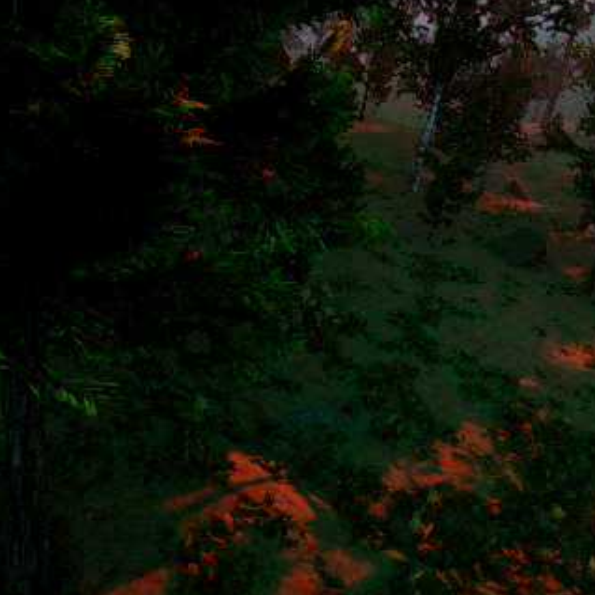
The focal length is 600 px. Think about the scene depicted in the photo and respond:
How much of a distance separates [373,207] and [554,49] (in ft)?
166

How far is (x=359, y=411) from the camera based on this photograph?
42.0ft

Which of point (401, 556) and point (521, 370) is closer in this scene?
point (401, 556)

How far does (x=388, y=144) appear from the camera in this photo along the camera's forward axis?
4455cm

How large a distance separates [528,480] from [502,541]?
2331mm

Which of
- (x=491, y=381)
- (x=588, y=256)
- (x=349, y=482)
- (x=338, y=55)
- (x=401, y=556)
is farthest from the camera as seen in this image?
(x=338, y=55)

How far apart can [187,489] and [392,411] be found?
5.61 m

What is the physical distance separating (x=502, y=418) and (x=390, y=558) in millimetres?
6419

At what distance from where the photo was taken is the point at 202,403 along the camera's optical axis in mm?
10390

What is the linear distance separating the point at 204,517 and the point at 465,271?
58.7ft

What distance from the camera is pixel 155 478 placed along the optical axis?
8788mm

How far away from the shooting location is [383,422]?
481 inches

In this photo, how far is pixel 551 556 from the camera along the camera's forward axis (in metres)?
9.46

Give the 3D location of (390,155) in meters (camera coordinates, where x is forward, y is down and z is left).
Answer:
(42.49, -10.12, -6.88)

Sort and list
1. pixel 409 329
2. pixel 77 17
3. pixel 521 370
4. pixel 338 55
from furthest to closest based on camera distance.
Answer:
pixel 338 55 → pixel 409 329 → pixel 521 370 → pixel 77 17

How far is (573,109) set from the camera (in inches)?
2897

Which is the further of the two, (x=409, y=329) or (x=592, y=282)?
(x=592, y=282)

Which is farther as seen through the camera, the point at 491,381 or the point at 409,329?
the point at 409,329

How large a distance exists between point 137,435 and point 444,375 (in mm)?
8349

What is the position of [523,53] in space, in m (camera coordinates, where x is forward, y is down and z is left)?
(45.26, -19.18, -17.85)

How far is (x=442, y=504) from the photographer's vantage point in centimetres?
1051

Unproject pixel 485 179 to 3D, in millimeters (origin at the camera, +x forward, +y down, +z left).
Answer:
(38059, -7712, -12504)

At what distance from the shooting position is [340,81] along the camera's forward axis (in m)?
3.54
